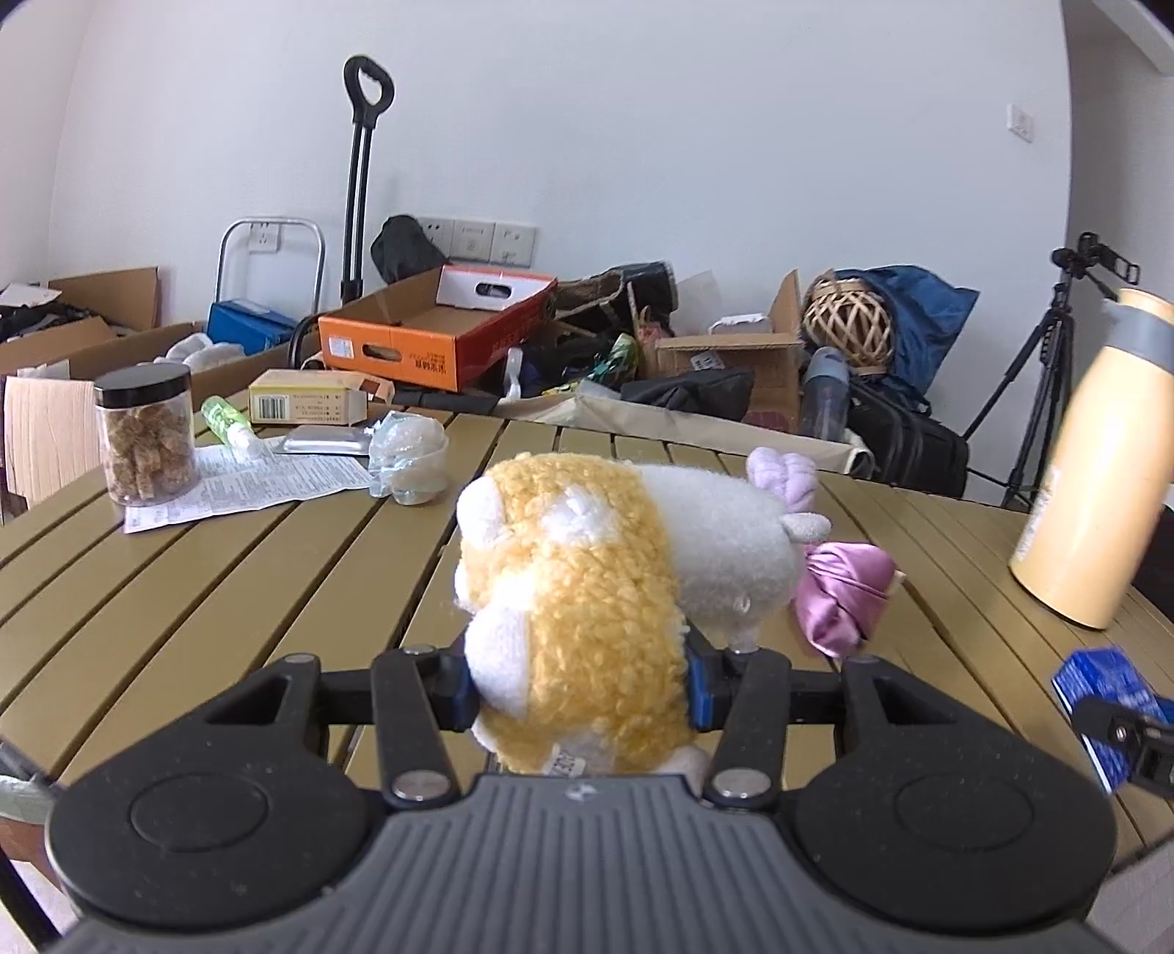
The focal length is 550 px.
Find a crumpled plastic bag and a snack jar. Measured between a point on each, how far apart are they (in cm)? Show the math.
Crumpled plastic bag: pixel (408, 459), depth ≈ 37.1 cm
Snack jar: pixel (147, 437), depth ≈ 30.8 cm
Difference across the image ≈ 19.9 cm
Depth difference = 37.1 − 30.8 = 6.3 cm
Total distance = √(difference across the image² + depth difference²) = √(19.9² + 6.3²) = 20.9 cm
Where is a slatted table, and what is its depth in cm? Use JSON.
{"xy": [221, 588], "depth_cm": 25.9}
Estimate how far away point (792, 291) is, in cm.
76.6
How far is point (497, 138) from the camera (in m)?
0.965
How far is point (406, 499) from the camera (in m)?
0.383
